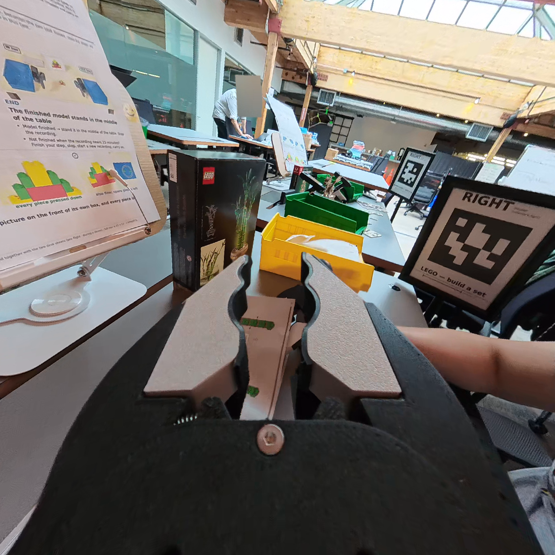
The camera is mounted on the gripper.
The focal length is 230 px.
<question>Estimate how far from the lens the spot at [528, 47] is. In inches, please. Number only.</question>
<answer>156.2</answer>
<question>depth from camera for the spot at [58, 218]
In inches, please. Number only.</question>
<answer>10.9</answer>
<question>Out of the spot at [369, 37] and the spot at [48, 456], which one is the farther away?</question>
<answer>spot at [369, 37]</answer>
